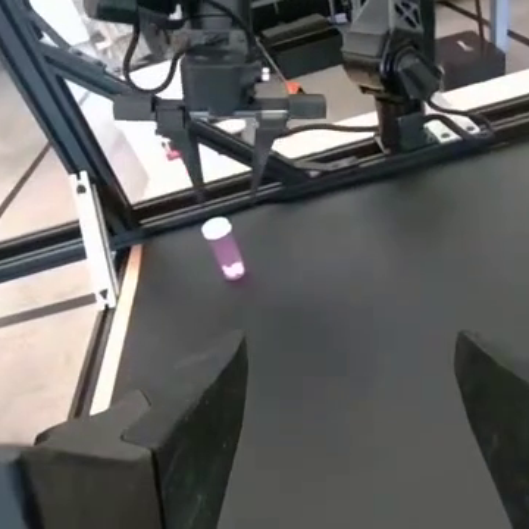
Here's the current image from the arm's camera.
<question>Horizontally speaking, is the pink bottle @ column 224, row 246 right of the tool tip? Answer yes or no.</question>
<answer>No</answer>
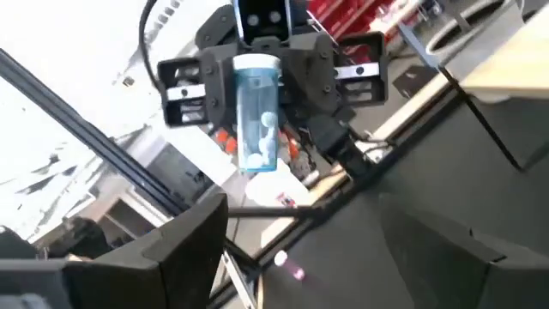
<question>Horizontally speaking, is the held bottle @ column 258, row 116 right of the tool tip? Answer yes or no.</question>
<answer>No</answer>
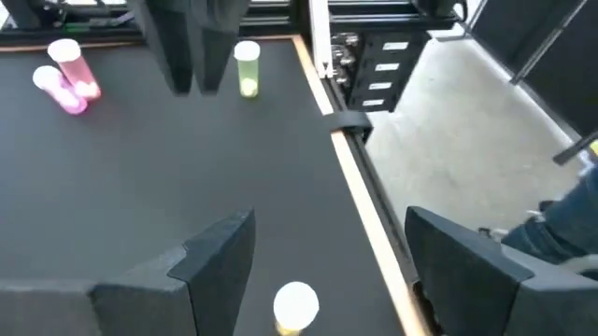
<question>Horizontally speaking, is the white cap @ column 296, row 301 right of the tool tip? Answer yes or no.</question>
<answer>No</answer>
